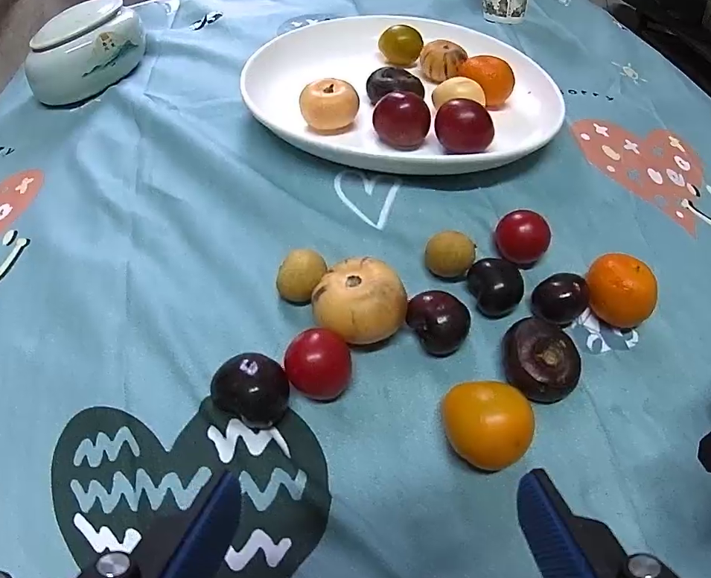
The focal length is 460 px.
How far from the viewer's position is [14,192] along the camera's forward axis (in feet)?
0.965

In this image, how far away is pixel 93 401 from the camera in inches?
7.81

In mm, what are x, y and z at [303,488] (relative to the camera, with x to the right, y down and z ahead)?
(-23, 83, 178)

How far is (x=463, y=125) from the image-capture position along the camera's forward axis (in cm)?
27.8

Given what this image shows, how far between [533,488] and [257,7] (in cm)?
59.0

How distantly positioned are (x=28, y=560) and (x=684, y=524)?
1.078ft

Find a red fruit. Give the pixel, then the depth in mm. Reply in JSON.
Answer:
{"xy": [319, 363], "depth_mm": 193}

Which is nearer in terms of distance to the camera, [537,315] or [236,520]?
[236,520]

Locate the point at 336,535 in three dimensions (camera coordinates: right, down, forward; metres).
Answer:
(-0.008, 0.099, 0.166)

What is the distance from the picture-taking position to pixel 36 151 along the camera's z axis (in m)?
0.328

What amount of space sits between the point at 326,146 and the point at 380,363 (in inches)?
5.20

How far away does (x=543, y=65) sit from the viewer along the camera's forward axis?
42.0 centimetres

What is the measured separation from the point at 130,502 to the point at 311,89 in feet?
0.903

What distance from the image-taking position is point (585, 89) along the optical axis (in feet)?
1.292

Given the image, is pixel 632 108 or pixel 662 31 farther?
pixel 662 31

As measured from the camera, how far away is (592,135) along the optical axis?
342mm

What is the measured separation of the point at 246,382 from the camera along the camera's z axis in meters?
0.188
